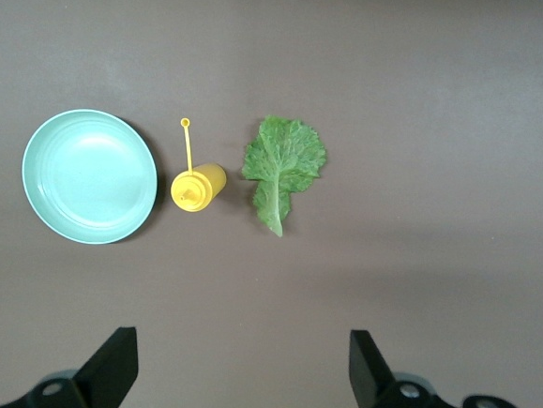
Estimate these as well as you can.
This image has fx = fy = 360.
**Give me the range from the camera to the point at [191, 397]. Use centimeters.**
Maybe 61.8 cm.

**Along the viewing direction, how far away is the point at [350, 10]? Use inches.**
Somewhere near 20.2 in.

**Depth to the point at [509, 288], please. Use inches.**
Roughly 23.0 in from the viewpoint.

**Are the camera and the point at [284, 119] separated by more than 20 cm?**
yes

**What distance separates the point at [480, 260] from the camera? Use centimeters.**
Estimated at 57.5 cm.

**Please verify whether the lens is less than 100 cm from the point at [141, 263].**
yes

